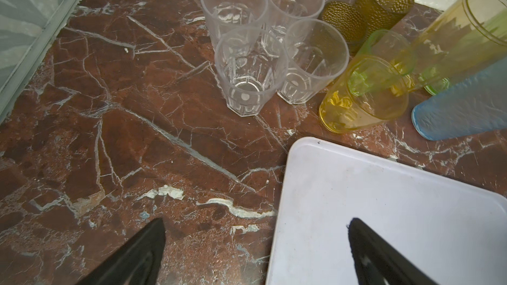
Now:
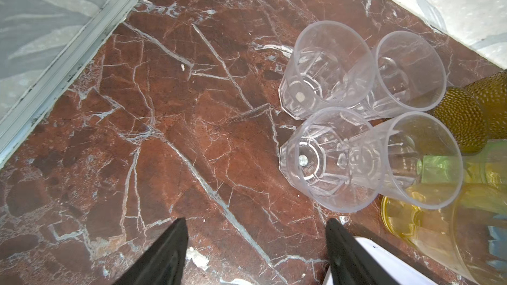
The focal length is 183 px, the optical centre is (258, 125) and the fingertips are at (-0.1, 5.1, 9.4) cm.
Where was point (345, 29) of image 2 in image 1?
out of view
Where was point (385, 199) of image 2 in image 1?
[321, 109]
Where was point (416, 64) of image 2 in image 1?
out of view
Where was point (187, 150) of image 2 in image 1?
[144, 111]
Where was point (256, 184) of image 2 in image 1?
[210, 123]
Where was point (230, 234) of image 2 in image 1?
[197, 166]
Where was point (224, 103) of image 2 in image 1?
[169, 69]
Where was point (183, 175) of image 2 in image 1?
[145, 132]
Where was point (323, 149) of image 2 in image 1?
[259, 82]
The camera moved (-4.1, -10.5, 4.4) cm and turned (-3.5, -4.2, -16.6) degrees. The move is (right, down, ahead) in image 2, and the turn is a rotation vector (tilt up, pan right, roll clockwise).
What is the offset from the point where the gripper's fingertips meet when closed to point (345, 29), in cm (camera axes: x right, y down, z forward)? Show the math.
Same point in image 1: out of view, so can't triangulate
Estimated depth ≈ 18.6 cm
Right of the camera ≈ 8.8 cm
Down from the camera ≈ -9.2 cm
Offset = (right, down, depth) - fingertips = (8.8, -9.2, 18.6) - (-0.1, 5.1, 9.4) = (8.9, -14.3, 9.2) cm
Between the fingers? no
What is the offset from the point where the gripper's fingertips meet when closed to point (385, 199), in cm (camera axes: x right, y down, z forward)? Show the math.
Same point in image 1: (321, 109)
Lens distortion: small
Without the rotation = (321, 109) rotated by (3.5, 4.2, 16.6) degrees = (340, 119)
Disparity in y = 119 - 199 = -80 px
Pixels from centre = 119 - 125 = -6 px
Depth = (focal length · move down - pixels from centre · move ahead) / disparity = (183 · (-10.5) - (-6) · 4.4) / (-80) = (-1921.5 - (-26.4)) / (-80) = -1895.1 / (-80) = 23.7 cm
Right of the camera ≈ 16.6 cm
Down from the camera ≈ 9.0 cm
Offset = (right, down, depth) - fingertips = (16.6, 9.0, 23.7) - (-0.1, 5.1, 9.4) = (16.7, 3.9, 14.3) cm
Between the fingers? no
